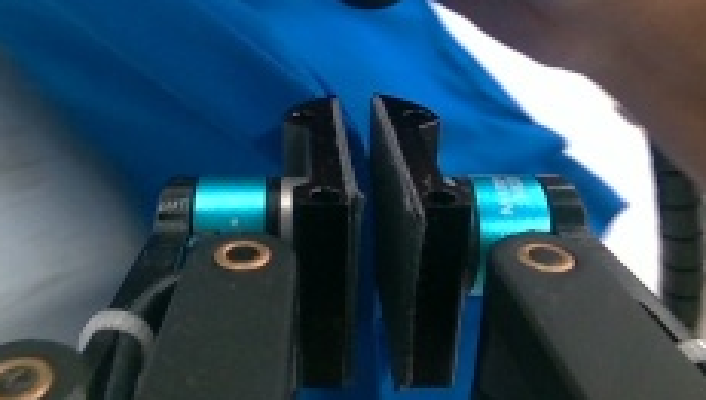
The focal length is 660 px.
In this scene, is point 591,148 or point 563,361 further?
point 591,148

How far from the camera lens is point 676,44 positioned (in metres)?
0.181

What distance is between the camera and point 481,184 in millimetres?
90

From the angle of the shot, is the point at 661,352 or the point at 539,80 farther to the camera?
the point at 539,80

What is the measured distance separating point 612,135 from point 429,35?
0.166m

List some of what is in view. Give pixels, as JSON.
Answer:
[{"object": "blue cloth", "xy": [105, 44]}]

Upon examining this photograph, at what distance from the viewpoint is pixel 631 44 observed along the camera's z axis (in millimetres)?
185

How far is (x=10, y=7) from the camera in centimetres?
14.6

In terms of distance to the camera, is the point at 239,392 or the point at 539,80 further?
the point at 539,80

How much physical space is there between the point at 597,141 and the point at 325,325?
0.375 m

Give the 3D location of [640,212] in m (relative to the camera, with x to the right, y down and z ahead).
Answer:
(0.163, 0.006, 0.395)

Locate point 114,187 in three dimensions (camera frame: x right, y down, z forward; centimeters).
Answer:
(-6.5, -0.3, 17.7)

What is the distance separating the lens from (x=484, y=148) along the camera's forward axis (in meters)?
0.311

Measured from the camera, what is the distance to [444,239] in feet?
0.271

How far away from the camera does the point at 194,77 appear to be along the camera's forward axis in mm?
136

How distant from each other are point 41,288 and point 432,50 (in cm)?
24.8

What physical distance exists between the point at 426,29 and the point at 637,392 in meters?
0.312

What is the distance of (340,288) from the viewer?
85 mm
